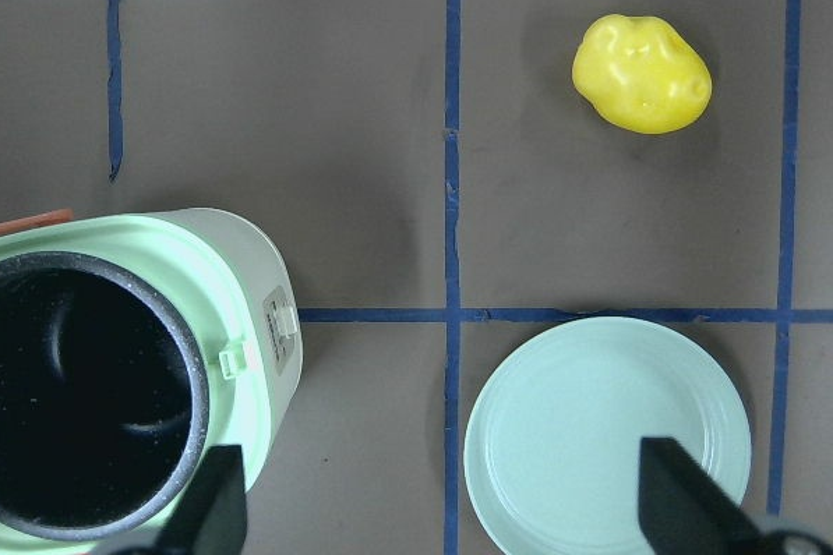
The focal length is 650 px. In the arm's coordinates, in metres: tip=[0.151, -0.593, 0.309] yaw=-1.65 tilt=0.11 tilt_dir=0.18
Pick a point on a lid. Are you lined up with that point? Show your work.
Lid: pixel (561, 416)
Where the gripper would land: (420, 296)
Error right in the picture ≈ 0.100 m
Error up in the picture ≈ -0.089 m
Picture right, in the arm's axes = (cos(yaw), sin(yaw)) = (cos(-1.65), sin(-1.65)) = (-0.079, -0.997)
Picture up, in the arm's axes = (-sin(yaw), cos(yaw)) = (0.997, -0.079)
Move = error right × picture right + error up × picture up = 0.100 × (-0.079, -0.997) + (-0.089) × (0.997, -0.079) = (-0.097, -0.093) m
Goal = tip + move = (0.151, -0.593) + (-0.097, -0.093) = (0.054, -0.686) m
Distance to move = √((-0.097)² + (-0.093)²) = 0.134 m
Lined up (within 0.02 m)? 0.134 ≥ 0.02, so no
